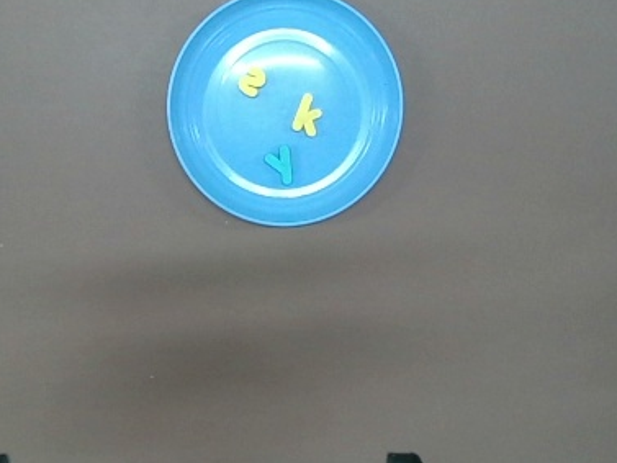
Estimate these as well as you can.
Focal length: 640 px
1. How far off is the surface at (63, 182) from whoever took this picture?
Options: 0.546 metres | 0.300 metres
0.546 metres
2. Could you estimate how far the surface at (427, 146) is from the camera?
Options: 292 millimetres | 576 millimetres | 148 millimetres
576 millimetres
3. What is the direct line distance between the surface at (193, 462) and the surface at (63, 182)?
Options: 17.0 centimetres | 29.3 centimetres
29.3 centimetres
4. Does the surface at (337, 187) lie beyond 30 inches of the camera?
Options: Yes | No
No
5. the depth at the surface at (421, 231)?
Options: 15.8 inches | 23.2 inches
23.2 inches
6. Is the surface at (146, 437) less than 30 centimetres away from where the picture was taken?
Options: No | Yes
No
